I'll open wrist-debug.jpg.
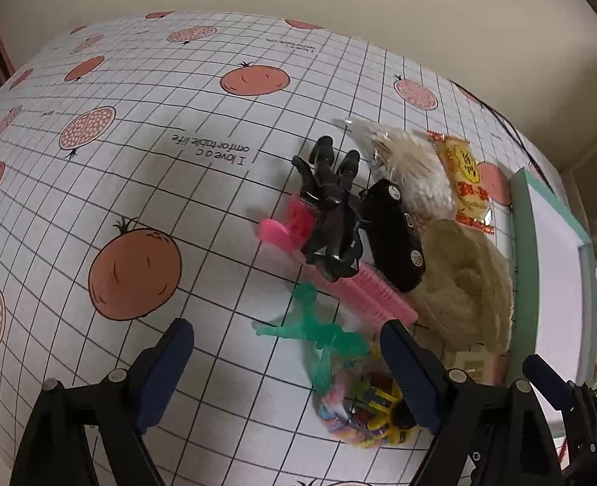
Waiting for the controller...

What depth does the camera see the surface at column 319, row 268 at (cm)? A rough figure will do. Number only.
12
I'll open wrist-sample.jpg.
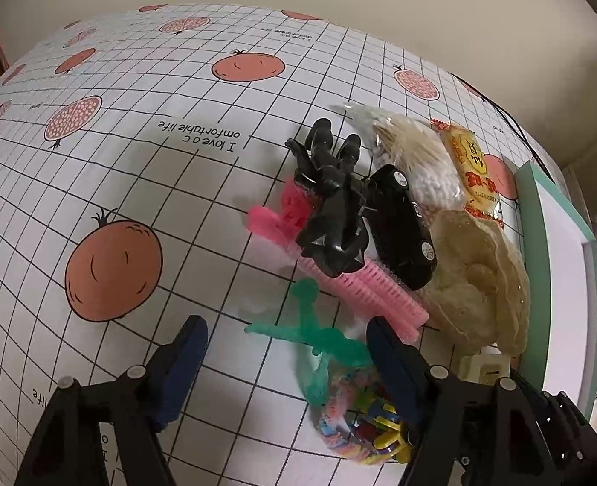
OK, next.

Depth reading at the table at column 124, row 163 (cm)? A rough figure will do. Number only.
15
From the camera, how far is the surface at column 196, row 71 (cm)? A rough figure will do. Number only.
20
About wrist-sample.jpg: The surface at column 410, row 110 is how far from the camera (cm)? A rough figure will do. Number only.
23
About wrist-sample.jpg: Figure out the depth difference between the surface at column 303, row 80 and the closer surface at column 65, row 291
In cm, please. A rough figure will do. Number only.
10
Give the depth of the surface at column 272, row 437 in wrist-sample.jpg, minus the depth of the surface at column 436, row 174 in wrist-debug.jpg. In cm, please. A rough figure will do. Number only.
-7
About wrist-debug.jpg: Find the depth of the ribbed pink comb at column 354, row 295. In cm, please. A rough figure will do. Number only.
14
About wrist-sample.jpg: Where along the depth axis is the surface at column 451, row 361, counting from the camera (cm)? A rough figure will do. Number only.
14
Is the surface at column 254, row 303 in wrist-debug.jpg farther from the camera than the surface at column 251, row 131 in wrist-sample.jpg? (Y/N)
N.
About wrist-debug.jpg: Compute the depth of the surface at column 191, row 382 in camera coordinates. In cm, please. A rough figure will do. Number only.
13
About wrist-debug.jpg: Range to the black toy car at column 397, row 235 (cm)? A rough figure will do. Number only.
15
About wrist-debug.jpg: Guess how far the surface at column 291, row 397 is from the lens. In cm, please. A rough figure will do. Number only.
13
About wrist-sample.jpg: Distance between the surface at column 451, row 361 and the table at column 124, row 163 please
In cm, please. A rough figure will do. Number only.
26
